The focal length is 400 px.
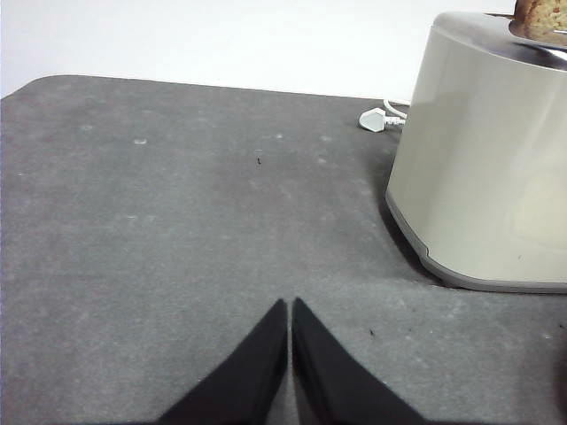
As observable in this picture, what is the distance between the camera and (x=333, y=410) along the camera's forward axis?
0.070 meters

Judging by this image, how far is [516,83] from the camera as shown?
0.230 metres

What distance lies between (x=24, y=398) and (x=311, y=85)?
0.635 meters

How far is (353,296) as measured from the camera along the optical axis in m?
0.305

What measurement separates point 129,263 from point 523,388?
0.284 metres

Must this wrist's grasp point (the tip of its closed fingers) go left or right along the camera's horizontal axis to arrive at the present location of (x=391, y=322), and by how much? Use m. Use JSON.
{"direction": "right", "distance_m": 0.071}

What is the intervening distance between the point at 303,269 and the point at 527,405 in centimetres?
17.1

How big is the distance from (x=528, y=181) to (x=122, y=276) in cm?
28.4

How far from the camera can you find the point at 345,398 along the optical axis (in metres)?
0.072

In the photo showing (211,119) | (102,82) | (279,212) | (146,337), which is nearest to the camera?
(146,337)

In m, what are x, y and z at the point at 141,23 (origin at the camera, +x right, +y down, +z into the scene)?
(-0.237, -0.302, 0.644)

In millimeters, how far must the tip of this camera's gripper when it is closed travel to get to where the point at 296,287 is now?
186

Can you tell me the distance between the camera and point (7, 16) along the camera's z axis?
62.0 cm

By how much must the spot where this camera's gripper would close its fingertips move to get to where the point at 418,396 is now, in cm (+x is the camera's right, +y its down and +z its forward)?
(7.5, 7.9, 11.7)

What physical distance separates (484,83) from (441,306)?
16.1cm

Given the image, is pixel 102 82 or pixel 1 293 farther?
pixel 102 82

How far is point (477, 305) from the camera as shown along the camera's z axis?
1.017ft

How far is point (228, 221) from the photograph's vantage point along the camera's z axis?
370 mm

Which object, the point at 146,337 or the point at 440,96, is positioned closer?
the point at 146,337

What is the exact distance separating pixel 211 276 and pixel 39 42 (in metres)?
0.579

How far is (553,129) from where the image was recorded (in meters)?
0.233

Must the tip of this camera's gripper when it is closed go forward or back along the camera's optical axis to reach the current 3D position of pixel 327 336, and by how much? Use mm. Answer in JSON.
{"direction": "back", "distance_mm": 28}

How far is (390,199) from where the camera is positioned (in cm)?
38.1

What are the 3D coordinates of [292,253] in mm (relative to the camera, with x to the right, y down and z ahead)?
(2, 35, 341)

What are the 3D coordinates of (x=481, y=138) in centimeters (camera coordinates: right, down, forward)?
(12.1, -4.7, 25.6)

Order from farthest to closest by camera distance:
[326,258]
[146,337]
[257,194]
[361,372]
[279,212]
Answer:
[257,194] → [279,212] → [326,258] → [146,337] → [361,372]

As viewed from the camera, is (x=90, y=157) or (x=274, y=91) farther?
(x=274, y=91)
